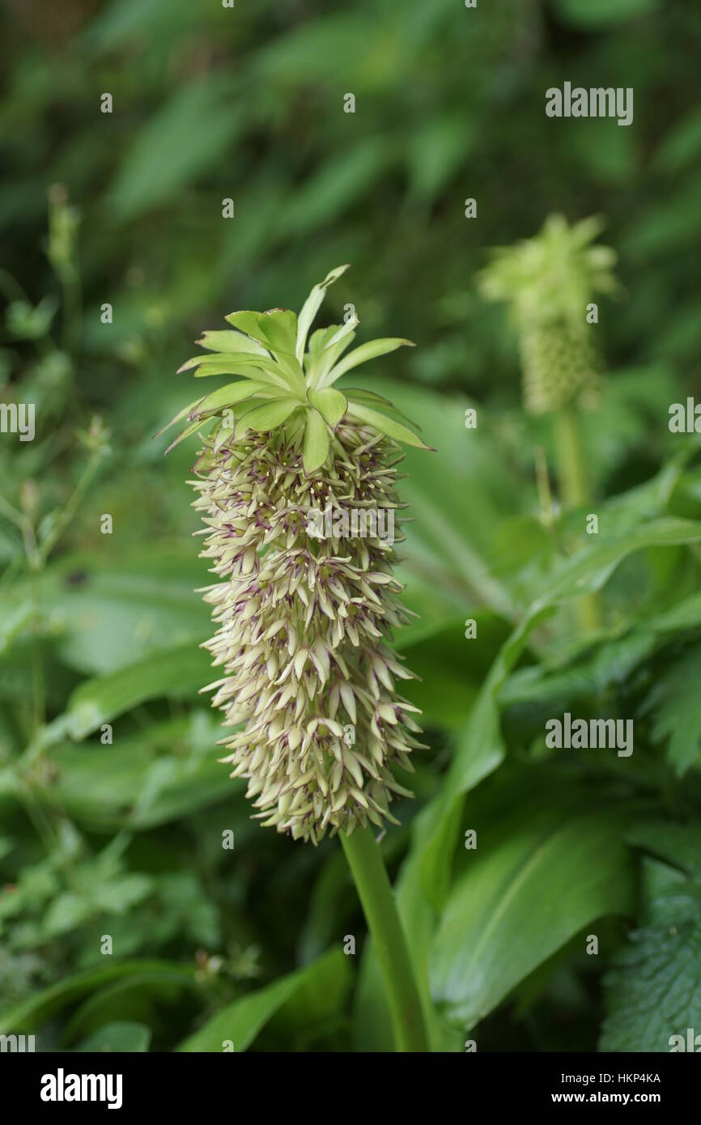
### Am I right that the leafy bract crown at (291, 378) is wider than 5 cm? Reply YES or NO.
YES

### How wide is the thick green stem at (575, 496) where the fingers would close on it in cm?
1.6 cm

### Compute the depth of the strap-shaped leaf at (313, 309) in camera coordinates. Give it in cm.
54.8 cm

